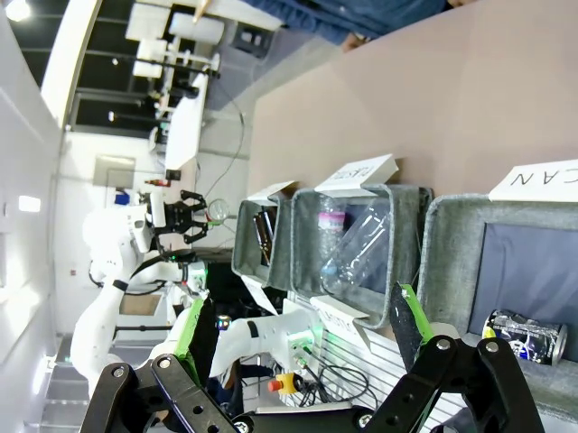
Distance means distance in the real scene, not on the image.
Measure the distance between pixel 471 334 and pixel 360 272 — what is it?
24.4 cm

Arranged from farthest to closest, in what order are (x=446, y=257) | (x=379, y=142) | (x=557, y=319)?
(x=379, y=142) → (x=446, y=257) → (x=557, y=319)

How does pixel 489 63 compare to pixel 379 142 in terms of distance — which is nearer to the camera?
pixel 489 63

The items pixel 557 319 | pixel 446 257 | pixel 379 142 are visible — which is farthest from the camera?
pixel 379 142

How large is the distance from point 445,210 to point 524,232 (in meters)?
0.111

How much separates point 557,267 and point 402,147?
0.354 m

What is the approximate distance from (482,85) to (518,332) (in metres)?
0.346

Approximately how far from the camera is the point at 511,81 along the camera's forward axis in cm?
34.5

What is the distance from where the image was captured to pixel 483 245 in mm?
393

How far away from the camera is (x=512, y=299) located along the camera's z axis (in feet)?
1.127

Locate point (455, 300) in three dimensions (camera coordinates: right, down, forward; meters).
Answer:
(0.241, 0.105, 0.409)

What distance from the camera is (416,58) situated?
0.523 meters

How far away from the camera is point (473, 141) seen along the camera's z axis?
16.44 inches

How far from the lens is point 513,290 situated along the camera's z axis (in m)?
0.344

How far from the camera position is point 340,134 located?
0.744 m

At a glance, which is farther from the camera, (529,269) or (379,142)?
(379,142)

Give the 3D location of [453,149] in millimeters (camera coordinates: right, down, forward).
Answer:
(264, -118, 454)

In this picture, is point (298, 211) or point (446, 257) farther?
point (298, 211)

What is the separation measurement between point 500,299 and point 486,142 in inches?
8.52

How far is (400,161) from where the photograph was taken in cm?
56.2

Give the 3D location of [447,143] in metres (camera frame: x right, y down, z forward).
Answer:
(0.260, -0.129, 0.466)

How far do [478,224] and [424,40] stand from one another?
35.3cm

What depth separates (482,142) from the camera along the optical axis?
401 mm
